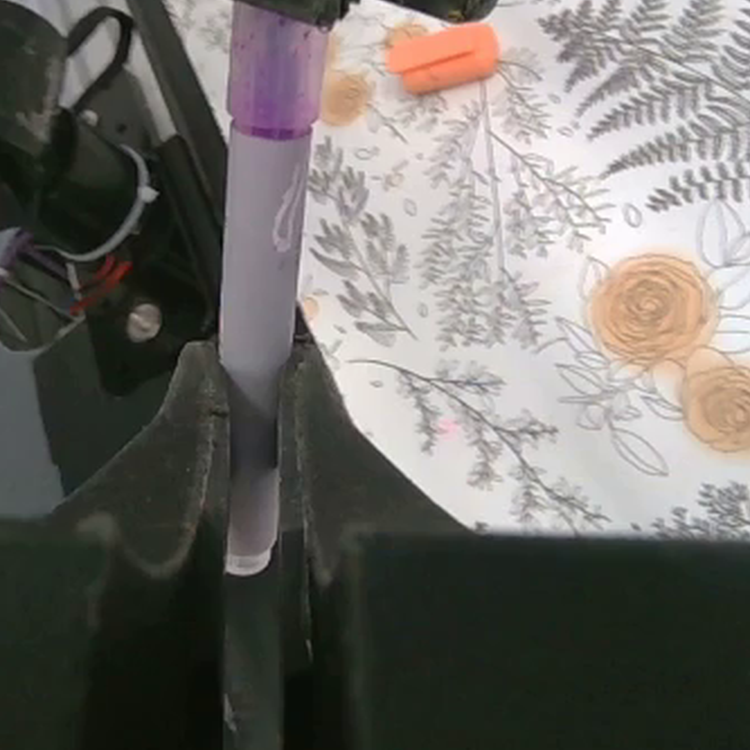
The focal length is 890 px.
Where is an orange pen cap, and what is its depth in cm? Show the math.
Pixel: (460, 52)
Edge pixels: (395, 73), (496, 44)
Apparent size = √((496 - 395)² + (73 - 44)²) = 105 px
True size ≈ 4.4 cm
Depth = focal length × true size / apparent size = 890 × 4.4 / 105 = 37.3 cm
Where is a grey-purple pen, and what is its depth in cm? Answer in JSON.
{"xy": [280, 52], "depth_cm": 11.1}
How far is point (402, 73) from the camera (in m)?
0.379
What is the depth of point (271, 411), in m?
0.133
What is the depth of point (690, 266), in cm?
29.4
